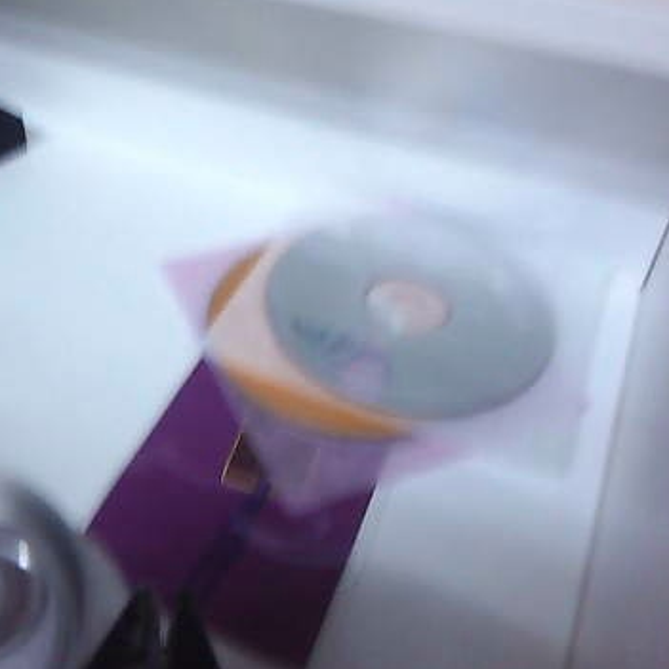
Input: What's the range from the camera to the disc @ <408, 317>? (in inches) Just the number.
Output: 14.2
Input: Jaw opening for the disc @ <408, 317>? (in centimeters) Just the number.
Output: 11.6
